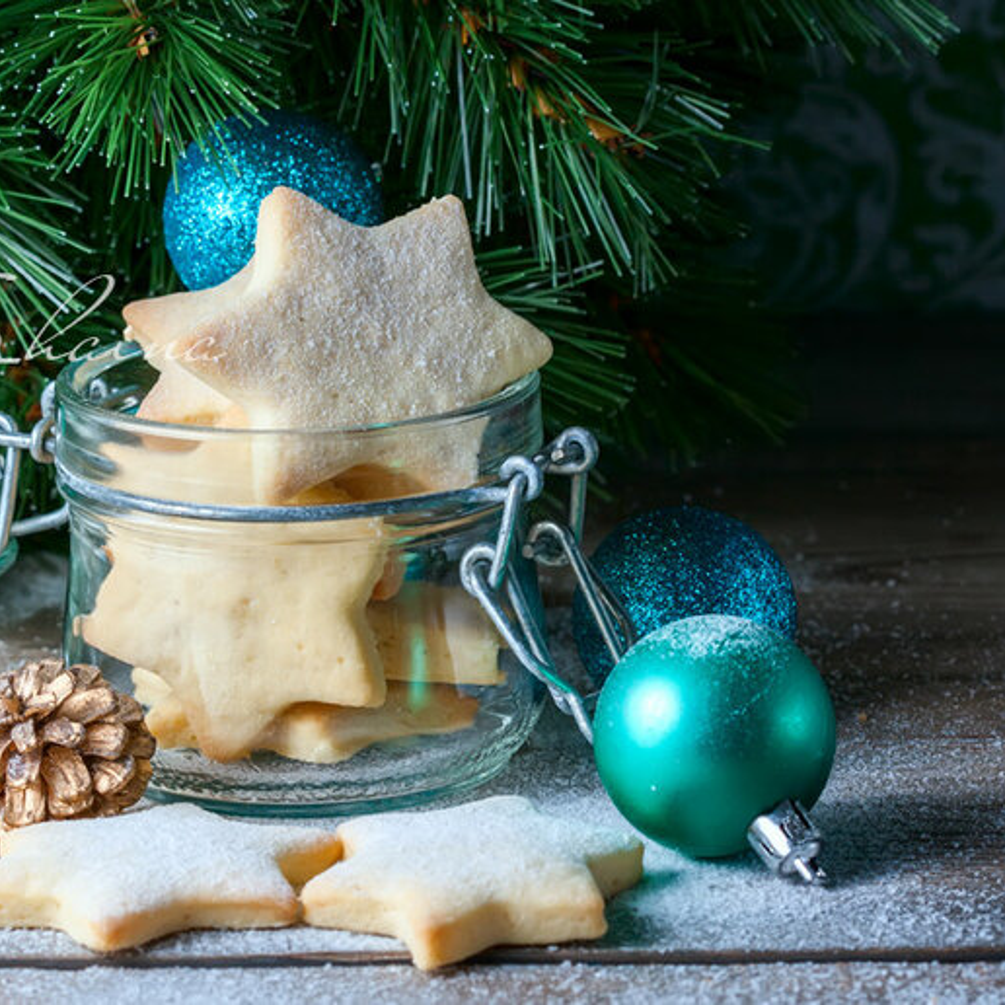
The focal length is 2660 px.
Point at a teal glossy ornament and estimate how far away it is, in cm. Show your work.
Location: (711, 733)
Edges: (608, 793), (817, 670)
Span in the image = sqrt((817 - 608)^2 + (793 - 670)^2) = 243 px
Actual span ≈ 4.8 cm
Depth = focal length * actual span / span in the image = 2660 * 4.8 / 243 = 52.5 cm
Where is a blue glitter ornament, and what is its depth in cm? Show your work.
Location: (252, 178)
Edges: (166, 230), (355, 147)
Span in the image = sqrt((355 - 166)^2 + (230 - 147)^2) = 206 px
Actual span ≈ 4.7 cm
Depth = focal length * actual span / span in the image = 2660 * 4.7 / 206 = 60.7 cm
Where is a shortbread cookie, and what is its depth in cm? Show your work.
Location: (349, 341)
Edges: (127, 322), (548, 353)
Span in the image = sqrt((548 - 127)^2 + (353 - 322)^2) = 422 px
Actual span ≈ 8.7 cm
Depth = focal length * actual span / span in the image = 2660 * 8.7 / 422 = 54.8 cm
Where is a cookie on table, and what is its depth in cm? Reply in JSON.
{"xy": [145, 877], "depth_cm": 51.4}
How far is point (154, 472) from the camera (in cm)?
55.0
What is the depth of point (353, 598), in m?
0.546
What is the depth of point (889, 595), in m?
0.687
